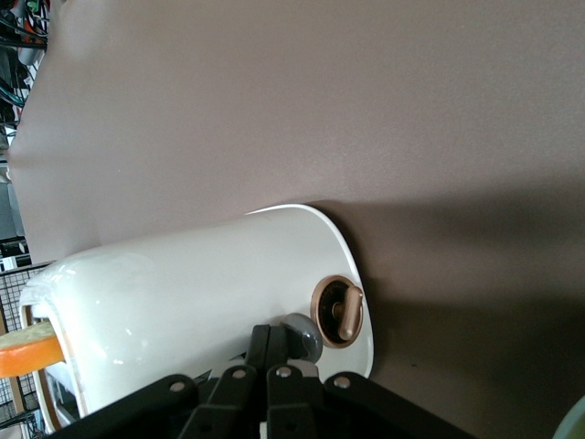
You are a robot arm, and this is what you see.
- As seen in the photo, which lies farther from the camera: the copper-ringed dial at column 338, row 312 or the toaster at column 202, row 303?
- The copper-ringed dial
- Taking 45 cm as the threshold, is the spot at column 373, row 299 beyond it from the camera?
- No
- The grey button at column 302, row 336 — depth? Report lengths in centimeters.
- 15.9 cm
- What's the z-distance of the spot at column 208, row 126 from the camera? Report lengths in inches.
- 13.1 in
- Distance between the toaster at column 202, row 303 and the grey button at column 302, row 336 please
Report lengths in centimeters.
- 4.7 cm
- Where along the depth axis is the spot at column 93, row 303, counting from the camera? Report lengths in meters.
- 0.138 m
